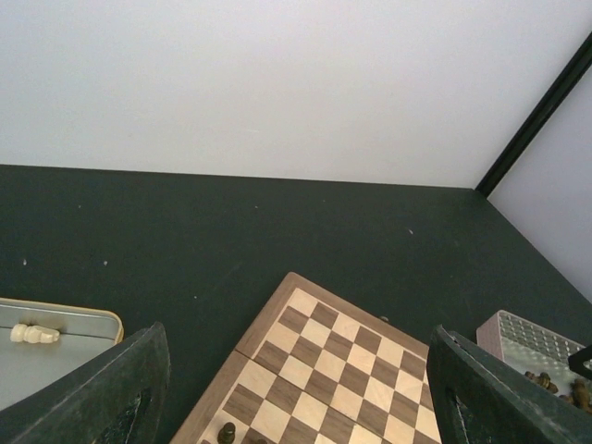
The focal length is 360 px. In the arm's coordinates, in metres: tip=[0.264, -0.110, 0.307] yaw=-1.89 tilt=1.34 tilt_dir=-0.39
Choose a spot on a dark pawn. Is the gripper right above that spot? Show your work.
Dark pawn: at (228, 425)
Where the gripper would land: below the image
Error right in the image ≈ 0.009 m
Error up in the image ≈ 0.080 m
Image right, in the arm's axes = (cos(yaw), sin(yaw)) = (cos(-1.89), sin(-1.89)) = (-0.314, -0.949)
Image up, in the arm's axes = (-sin(yaw), cos(yaw)) = (0.949, -0.314)
Move = error right × image right + error up × image up = 0.009 × (-0.314, -0.949) + 0.080 × (0.949, -0.314) = (0.073, -0.034) m
Goal = tip + move = (0.264, -0.110) + (0.073, -0.034) = (0.337, -0.144) m
Distance to move = √(0.073² + (-0.034)²) = 0.081 m
Lined up (within 0.02 m)? 0.081 ≥ 0.02, so no
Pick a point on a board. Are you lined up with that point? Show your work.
Board: at (319, 372)
Where the gripper would land: below the image
Error right in the image ≈ 0.101 m
Error up in the image ≈ 0.152 m
Image right, in the arm's axes = (cos(yaw), sin(yaw)) = (cos(-1.89), sin(-1.89)) = (-0.314, -0.949)
Image up, in the arm's axes = (-sin(yaw), cos(yaw)) = (0.949, -0.314)
Move = error right × image right + error up × image up = 0.101 × (-0.314, -0.949) + 0.152 × (0.949, -0.314) = (0.113, -0.144) m
Goal = tip + move = (0.264, -0.110) + (0.113, -0.144) = (0.377, -0.254) m
Distance to move = √(0.113² + (-0.144)²) = 0.183 m
Lined up (within 0.02 m)? 0.183 ≥ 0.02, so no
